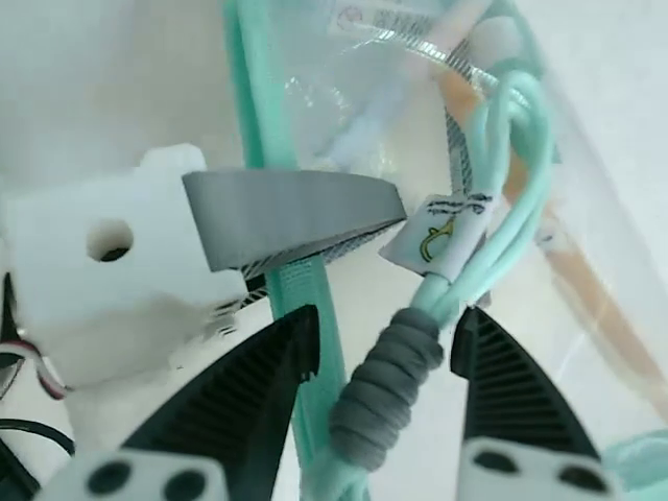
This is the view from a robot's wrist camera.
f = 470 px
- Let me know the depth of the point at (260, 485). Report lengths in mm.
- ~91mm
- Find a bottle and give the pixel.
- No bottle in view
- Where in the image do you see a small white tag, and how far from the camera (in mm)?
- (444, 235), 149mm
- How far is the stationery at (579, 262) from me, looking through this camera in mm?
- ~275mm
